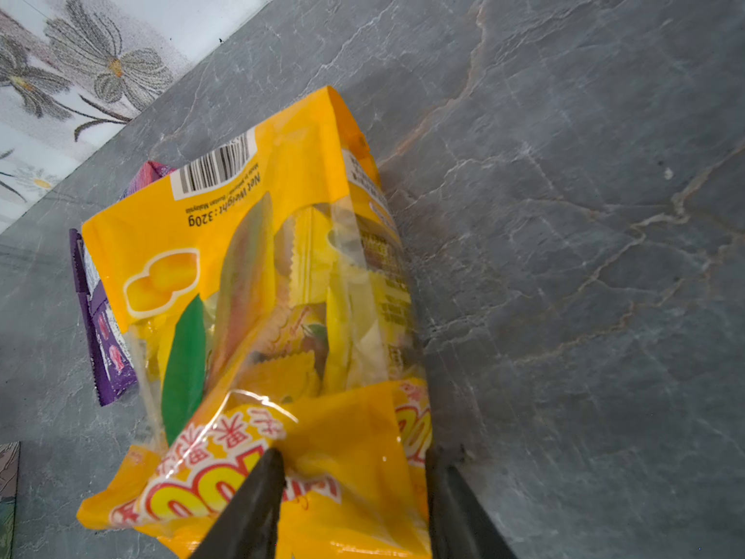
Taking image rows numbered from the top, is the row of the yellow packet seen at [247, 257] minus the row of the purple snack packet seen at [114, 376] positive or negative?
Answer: negative
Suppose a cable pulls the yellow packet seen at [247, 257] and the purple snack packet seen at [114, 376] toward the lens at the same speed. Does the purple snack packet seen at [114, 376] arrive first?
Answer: no
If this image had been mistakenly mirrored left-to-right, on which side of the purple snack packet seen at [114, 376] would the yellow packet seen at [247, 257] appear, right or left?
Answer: left
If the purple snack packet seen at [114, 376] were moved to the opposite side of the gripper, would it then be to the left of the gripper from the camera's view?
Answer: no
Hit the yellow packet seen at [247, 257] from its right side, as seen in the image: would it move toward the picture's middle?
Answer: no
